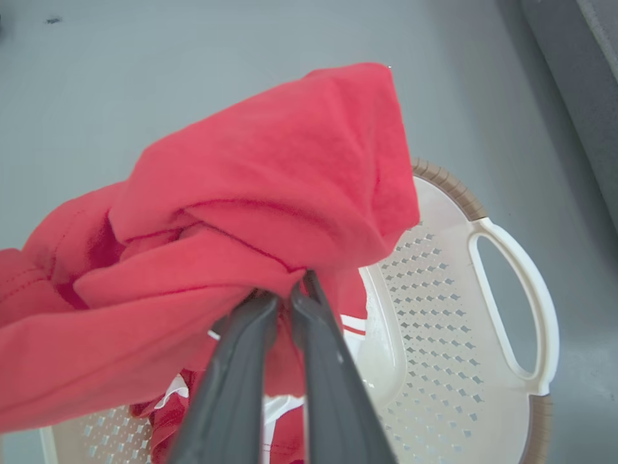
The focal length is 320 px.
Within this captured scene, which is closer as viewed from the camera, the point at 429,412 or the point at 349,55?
the point at 429,412

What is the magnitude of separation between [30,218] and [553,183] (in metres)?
0.62

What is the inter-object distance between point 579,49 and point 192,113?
1.403 ft

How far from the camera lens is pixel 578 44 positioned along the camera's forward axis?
0.35 meters

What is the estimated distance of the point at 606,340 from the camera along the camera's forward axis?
0.41m

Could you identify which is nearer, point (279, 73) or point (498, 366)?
point (498, 366)

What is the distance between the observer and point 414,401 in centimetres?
25.3

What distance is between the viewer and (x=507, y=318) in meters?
0.38

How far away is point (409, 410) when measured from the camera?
9.90 inches

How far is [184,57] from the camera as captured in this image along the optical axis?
351 mm

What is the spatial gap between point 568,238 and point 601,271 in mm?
66

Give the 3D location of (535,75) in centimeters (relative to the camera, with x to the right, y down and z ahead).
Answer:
(31.3, -21.7, 45.3)

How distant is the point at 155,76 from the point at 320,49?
0.654ft

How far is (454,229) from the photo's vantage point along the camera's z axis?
0.737 feet

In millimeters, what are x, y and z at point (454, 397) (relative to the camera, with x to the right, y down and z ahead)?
(105, 120, 226)

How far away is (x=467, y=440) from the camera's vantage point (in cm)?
20.3

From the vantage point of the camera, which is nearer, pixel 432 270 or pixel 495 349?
pixel 495 349
